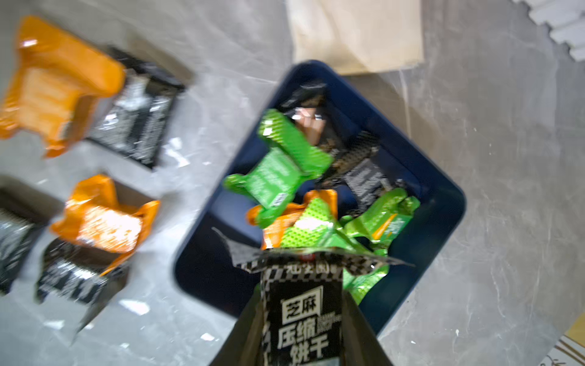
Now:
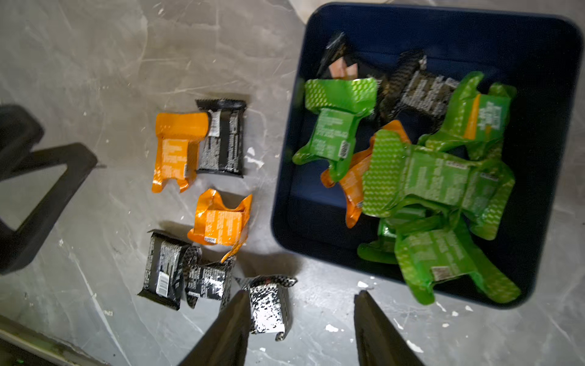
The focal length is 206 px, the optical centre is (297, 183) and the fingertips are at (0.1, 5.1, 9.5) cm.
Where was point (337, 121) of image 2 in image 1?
[283, 170]
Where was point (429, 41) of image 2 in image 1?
[386, 136]
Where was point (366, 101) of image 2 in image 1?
[317, 167]
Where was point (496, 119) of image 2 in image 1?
[397, 228]
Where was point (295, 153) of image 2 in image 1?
[229, 175]
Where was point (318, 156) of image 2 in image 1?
[251, 194]
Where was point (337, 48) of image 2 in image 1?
[314, 94]
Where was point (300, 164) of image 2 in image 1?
[229, 188]
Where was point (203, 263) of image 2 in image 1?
[77, 258]
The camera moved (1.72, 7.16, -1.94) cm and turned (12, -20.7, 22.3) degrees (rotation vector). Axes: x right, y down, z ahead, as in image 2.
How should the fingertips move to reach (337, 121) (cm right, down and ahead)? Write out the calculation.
Match in image 1: (283, 170)
Lens distortion: small
Without the rotation = (283, 170) rotated by (-12, 20.7, -22.3) degrees = (362, 205)
Disparity in y = 205 - 121 = 84 px
Pixels from centre = 205 - 183 = 22 px
Depth = (focal length * move down - pixels from centre * move ahead) / disparity = (206 * 7.16 - 22 * (-1.94)) / 84 = (1474.96 - (-42.68)) / 84 = 1517.64 / 84 = 18.1 cm
Right of the camera ~ 3.5 cm
Down from the camera ~ -5.1 cm
From the fingertips = (right, down, depth) - fingertips = (3.5, -5.1, 18.1) - (0.1, 5.1, 9.5) = (3.4, -10.2, 8.6) cm
Would closing now pinch that exact spot? no
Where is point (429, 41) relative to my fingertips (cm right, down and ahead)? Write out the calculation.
Match in image 1: (386, 136)
Lens distortion: small
Without the rotation = (386, 136) rotated by (-12, 20.7, -22.3) degrees = (462, 122)
Disparity in y = 122 - 41 = 81 px
Pixels from centre = 122 - 183 = -61 px
Depth = (focal length * move down - pixels from centre * move ahead) / disparity = (206 * 7.16 - (-61) * (-1.94)) / 81 = (1474.96 - 118.34) / 81 = 1356.62 / 81 = 16.7 cm
Right of the camera ~ 10.7 cm
Down from the camera ~ -10.8 cm
From the fingertips = (right, down, depth) - fingertips = (10.7, -10.8, 16.7) - (0.1, 5.1, 9.5) = (10.6, -15.9, 7.2) cm
Would closing now pinch that exact spot? no
